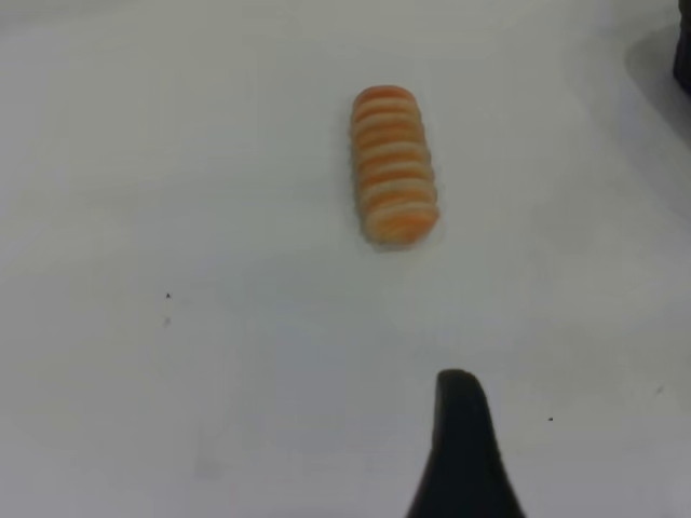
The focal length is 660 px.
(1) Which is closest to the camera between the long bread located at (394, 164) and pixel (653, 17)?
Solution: Closer: the long bread located at (394, 164)
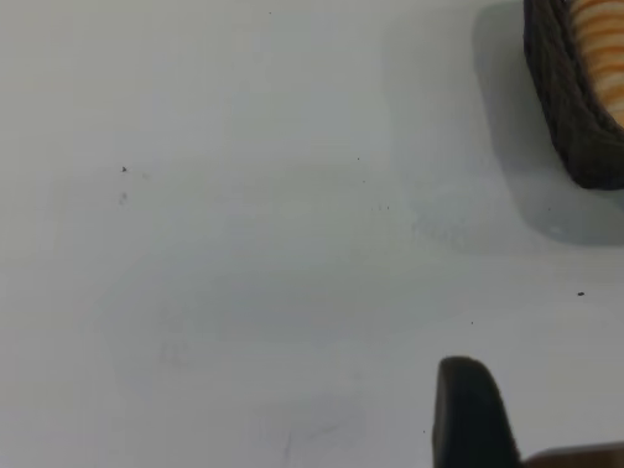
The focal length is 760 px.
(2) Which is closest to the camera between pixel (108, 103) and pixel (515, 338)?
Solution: Closer: pixel (515, 338)
